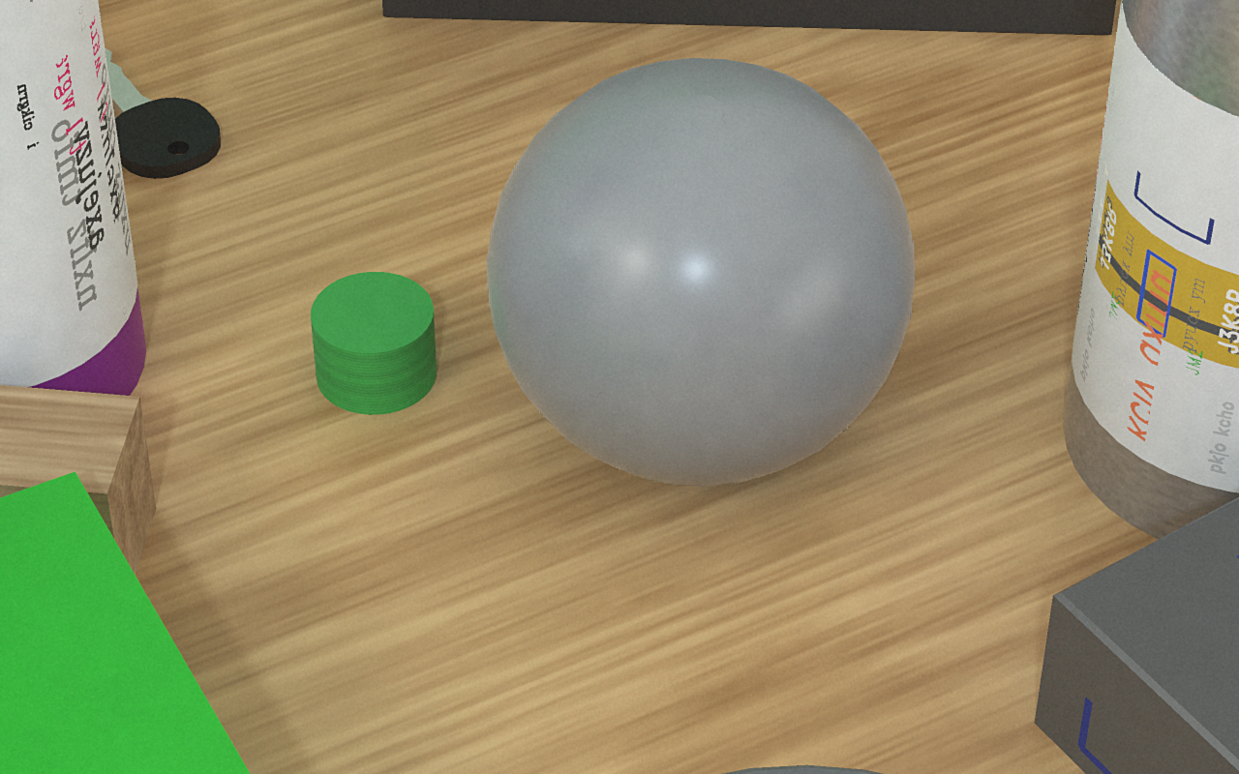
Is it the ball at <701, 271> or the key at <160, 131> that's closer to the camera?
Weighing the ball at <701, 271> against the key at <160, 131> for camera distance, the nearer is the ball.
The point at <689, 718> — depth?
The camera is separated from the point at <689, 718> by 0.461 metres.
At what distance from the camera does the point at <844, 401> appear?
From the look of it, the point at <844, 401> is 0.467 metres from the camera.
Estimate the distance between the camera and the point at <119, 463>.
The scene depth at the point at <119, 463> is 0.466 metres.
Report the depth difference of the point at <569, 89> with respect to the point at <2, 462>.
The depth offset of the point at <569, 89> relative to the point at <2, 462> is 0.109 metres.
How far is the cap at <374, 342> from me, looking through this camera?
The estimated depth of the cap at <374, 342> from the camera is 0.501 metres.
